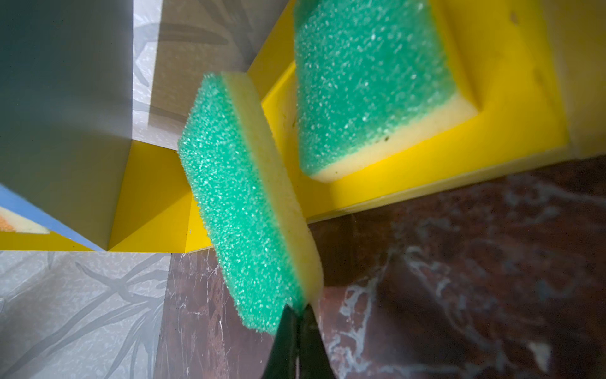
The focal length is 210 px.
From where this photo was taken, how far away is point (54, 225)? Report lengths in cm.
14.2 cm.
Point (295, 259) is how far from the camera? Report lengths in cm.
9.4 cm.
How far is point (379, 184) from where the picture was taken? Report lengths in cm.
9.5 cm.
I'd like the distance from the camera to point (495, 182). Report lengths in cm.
7.2 cm.
